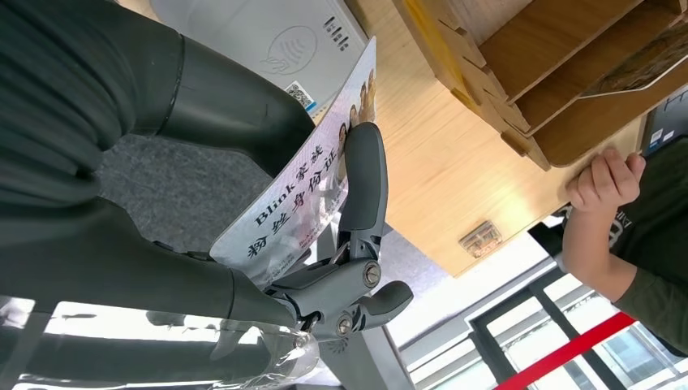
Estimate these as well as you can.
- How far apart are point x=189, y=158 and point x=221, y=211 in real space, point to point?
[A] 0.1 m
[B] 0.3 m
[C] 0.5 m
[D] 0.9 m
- B
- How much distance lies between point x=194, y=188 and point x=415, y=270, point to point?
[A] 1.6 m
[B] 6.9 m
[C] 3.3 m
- A
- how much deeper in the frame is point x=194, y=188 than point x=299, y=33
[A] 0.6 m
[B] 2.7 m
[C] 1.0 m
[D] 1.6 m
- C
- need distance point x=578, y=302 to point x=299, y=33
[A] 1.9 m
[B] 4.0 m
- B
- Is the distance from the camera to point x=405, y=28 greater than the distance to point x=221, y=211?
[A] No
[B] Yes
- A
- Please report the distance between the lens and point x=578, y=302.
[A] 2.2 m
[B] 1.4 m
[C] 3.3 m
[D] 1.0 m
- C
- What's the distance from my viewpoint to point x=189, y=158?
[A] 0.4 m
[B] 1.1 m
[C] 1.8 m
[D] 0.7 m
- B
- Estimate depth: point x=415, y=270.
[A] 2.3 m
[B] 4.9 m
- A
